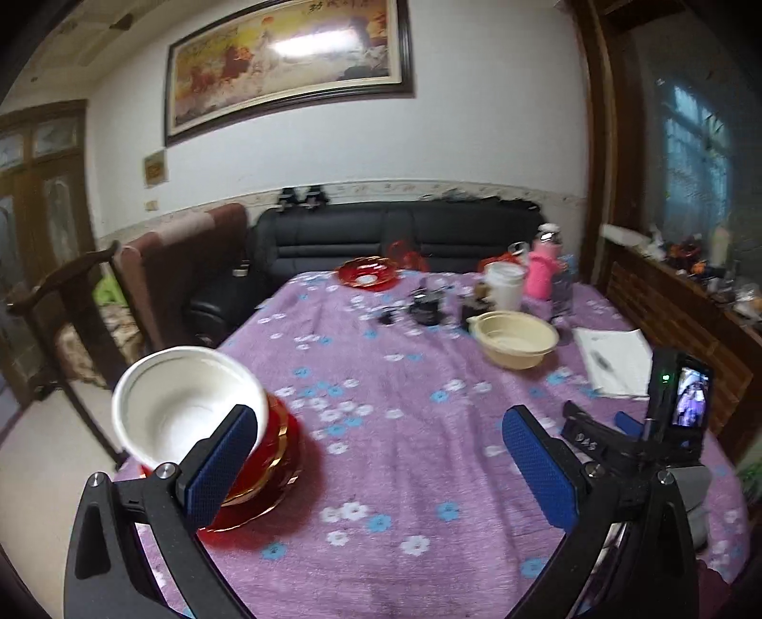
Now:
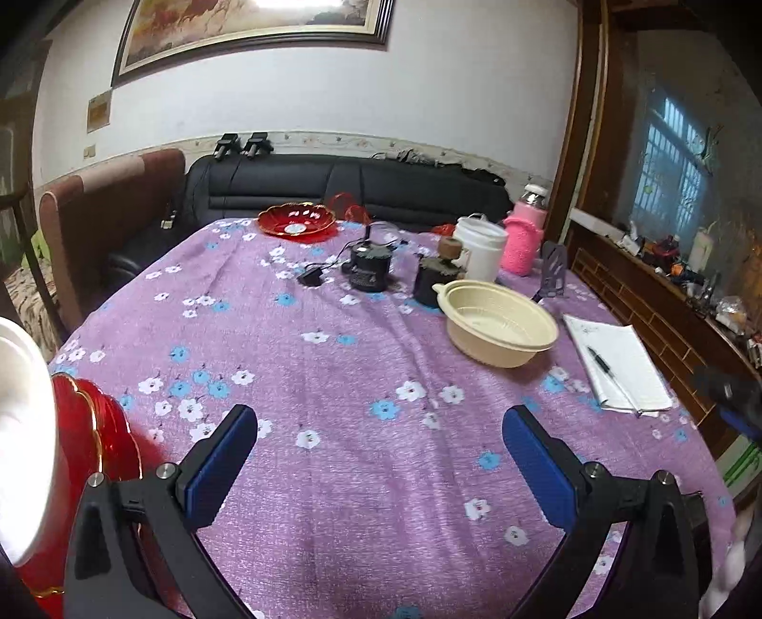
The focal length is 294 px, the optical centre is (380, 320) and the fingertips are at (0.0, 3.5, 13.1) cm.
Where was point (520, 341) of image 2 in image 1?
[533, 351]
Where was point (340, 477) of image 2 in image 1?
[413, 433]
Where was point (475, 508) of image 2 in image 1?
[494, 450]
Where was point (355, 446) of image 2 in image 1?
[422, 417]
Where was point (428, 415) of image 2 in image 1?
[466, 397]
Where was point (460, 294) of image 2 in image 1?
[488, 322]
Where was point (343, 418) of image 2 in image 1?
[415, 402]
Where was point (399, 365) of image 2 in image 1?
[449, 371]
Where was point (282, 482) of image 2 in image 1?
[380, 437]
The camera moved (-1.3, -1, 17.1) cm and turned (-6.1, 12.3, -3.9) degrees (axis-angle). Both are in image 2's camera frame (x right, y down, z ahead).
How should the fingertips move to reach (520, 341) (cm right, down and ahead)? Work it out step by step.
Same point in image 1: (533, 351)
Lens distortion: too large to triangulate
Depth ≈ 32.7 cm
Right of the camera ≈ 17.1 cm
Down from the camera ≈ 2.5 cm
Offset = (right, down, depth) - fingertips = (17.1, 2.5, 32.7) - (0.0, 3.5, 13.1) = (17.1, -1.0, 19.6) cm
Between the fingers? no
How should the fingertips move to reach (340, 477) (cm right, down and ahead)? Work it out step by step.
Same point in image 1: (413, 433)
Lens distortion: too large to triangulate
Depth ≈ 18.6 cm
Right of the camera ≈ -2.8 cm
Down from the camera ≈ 11.1 cm
Offset = (right, down, depth) - fingertips = (-2.8, 11.1, 18.6) - (0.0, 3.5, 13.1) = (-2.8, 7.6, 5.5) cm
Between the fingers? no
